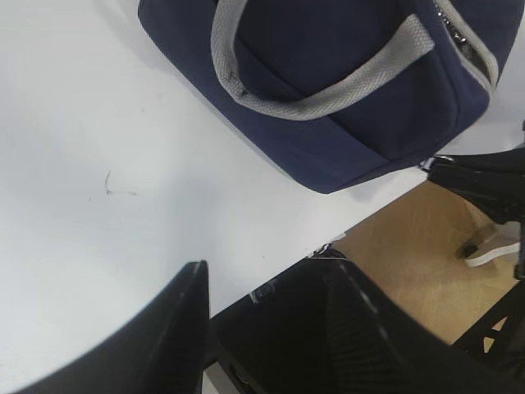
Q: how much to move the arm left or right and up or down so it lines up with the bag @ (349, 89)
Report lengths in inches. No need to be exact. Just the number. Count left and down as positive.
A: [-2, -2]
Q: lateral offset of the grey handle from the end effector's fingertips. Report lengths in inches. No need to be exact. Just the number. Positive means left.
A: -3
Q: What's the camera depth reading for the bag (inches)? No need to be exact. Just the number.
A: 9
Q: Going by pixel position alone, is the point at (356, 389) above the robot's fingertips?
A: no
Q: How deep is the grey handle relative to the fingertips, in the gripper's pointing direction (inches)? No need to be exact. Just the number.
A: 5
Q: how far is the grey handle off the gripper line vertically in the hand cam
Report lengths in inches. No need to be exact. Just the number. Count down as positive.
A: -3
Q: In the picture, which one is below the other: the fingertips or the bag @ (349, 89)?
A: the fingertips
